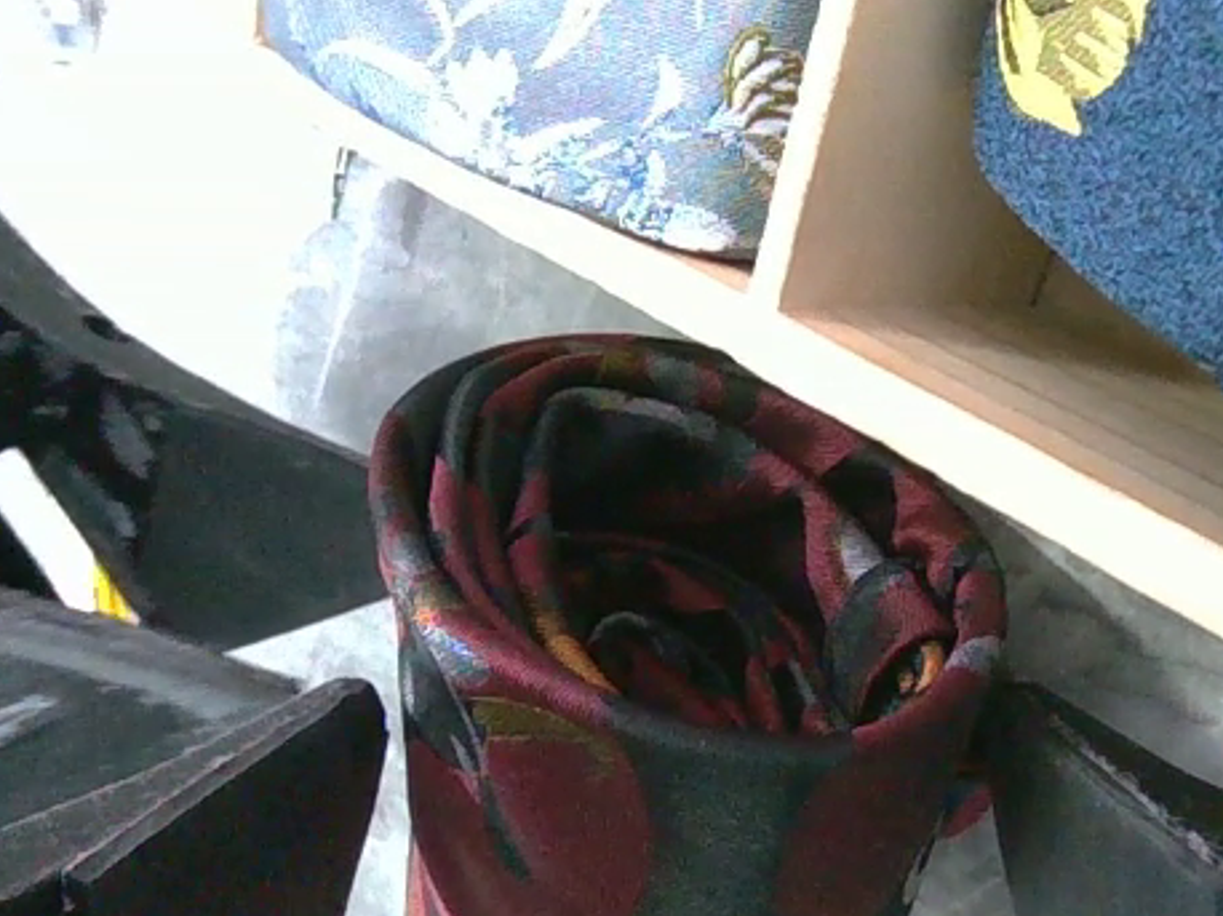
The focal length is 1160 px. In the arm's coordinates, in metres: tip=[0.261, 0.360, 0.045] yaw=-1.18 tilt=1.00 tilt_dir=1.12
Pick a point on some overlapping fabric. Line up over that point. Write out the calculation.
Overlapping fabric: pixel (703, 594)
Going straight down, the gripper lands at: (684, 706)
Offset right in the image ≈ -0.001 m
Offset up in the image ≈ 0.014 m
Image right, in the arm's axes = (cos(yaw), sin(yaw)) = (cos(-1.18), sin(-1.18)) = (0.381, -0.925)
Image up, in the arm's axes = (-sin(yaw), cos(yaw)) = (0.925, 0.381)
Move = offset right × image right + offset up × image up = -0.001 × (0.381, -0.925) + 0.014 × (0.925, 0.381) = (0.013, 0.006) m
Target = tip + move = (0.261, 0.360) + (0.013, 0.006) = (0.274, 0.366) m
Distance to move = √(0.013² + 0.006²) = 0.014 m
Lined up before moving (within 0.02 m)? 0.014 < 0.02, so yes
